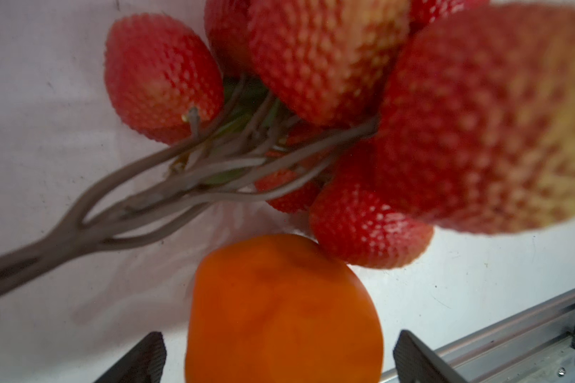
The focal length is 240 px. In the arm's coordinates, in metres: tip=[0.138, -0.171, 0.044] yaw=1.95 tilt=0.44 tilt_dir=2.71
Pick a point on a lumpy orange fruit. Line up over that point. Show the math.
Lumpy orange fruit: pixel (283, 335)
Where the gripper would land: (274, 350)
Error right in the image ≈ -0.004 m
Error up in the image ≈ 0.022 m
Image right, in the arm's axes = (cos(yaw), sin(yaw)) = (cos(1.95), sin(1.95)) = (-0.370, 0.929)
Image up, in the arm's axes = (-sin(yaw), cos(yaw)) = (-0.929, -0.370)
Move = error right × image right + error up × image up = -0.004 × (-0.370, 0.929) + 0.022 × (-0.929, -0.370) = (-0.019, -0.012) m
Target = tip + move = (0.138, -0.171) + (-0.019, -0.012) = (0.119, -0.183) m
Length of the move = √((-0.019)² + (-0.012)²) = 0.022 m
Lined up to begin with (within 0.02 m)? 0.022 ≥ 0.02, so no
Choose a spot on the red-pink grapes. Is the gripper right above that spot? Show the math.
Red-pink grapes: pixel (339, 74)
Where the gripper would land: (274, 350)
Error right in the image ≈ 0.003 m
Error up in the image ≈ 0.084 m
Image right, in the arm's axes = (cos(yaw), sin(yaw)) = (cos(1.95), sin(1.95)) = (-0.370, 0.929)
Image up, in the arm's axes = (-sin(yaw), cos(yaw)) = (-0.929, -0.370)
Move = error right × image right + error up × image up = 0.003 × (-0.370, 0.929) + 0.084 × (-0.929, -0.370) = (-0.079, -0.028) m
Target = tip + move = (0.138, -0.171) + (-0.079, -0.028) = (0.059, -0.199) m
Length of the move = √((-0.079)² + (-0.028)²) = 0.084 m
Lined up (within 0.02 m)? 0.084 ≥ 0.02, so no
